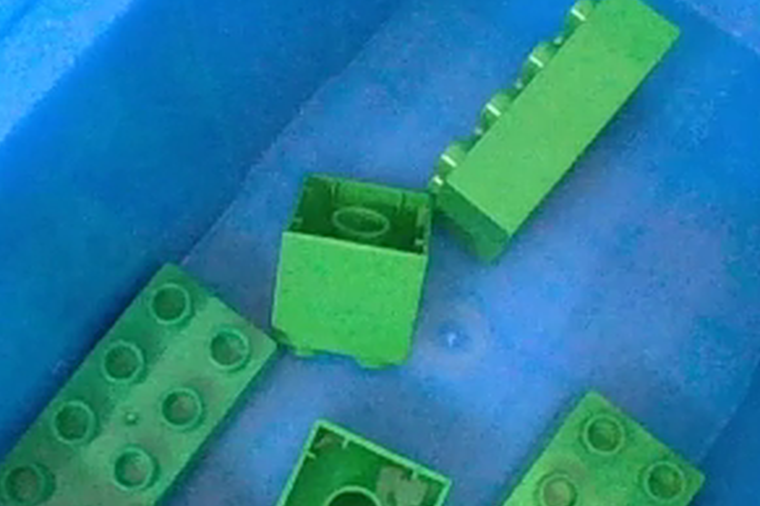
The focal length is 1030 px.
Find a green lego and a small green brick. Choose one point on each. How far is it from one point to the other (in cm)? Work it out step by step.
Green lego: at (536, 126), depth ~ 22.6 cm
Small green brick: at (160, 384), depth ~ 22.3 cm
Difference across the image ~ 10.0 cm
Depth difference = 22.6 - 22.3 = 0.3 cm
Straight-line distance = sqrt(difference across the image**2 + depth difference**2) = sqrt(10.0**2 + 0.3**2) = 10.0 cm
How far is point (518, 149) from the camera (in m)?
0.224
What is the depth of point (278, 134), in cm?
25.7
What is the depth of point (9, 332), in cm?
18.8
